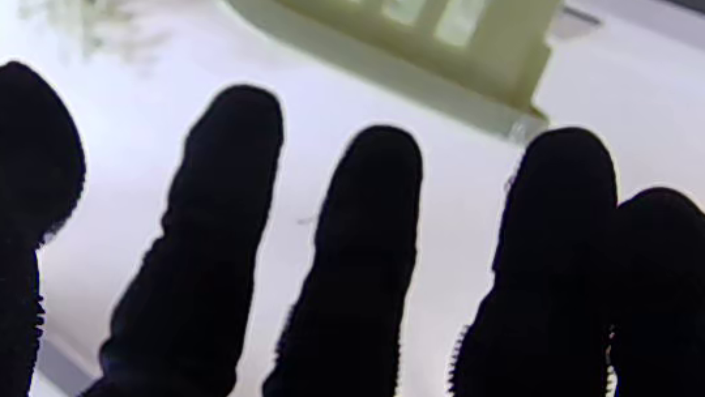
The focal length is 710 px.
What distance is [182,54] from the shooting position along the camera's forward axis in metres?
0.78

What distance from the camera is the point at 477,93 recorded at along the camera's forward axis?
0.829 ft

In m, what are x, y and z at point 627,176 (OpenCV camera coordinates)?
(0.231, -0.021, 0.638)

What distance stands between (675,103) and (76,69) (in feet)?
2.08

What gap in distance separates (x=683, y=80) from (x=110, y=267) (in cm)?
62.8

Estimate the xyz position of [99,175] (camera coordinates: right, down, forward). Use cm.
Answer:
(-30.3, -2.7, 82.9)

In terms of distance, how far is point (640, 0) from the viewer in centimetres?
61.2

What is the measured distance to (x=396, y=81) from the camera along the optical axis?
0.812ft

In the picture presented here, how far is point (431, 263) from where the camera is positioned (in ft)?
2.33

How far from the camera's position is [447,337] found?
0.71 metres

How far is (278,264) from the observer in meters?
0.74

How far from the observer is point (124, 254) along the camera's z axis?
828 millimetres

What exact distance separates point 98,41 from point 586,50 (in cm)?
53.1

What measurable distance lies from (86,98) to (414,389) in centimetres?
49.1

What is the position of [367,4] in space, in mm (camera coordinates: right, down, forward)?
(5, -68, 246)

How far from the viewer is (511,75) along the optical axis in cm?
25.7

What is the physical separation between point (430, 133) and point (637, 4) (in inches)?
8.25
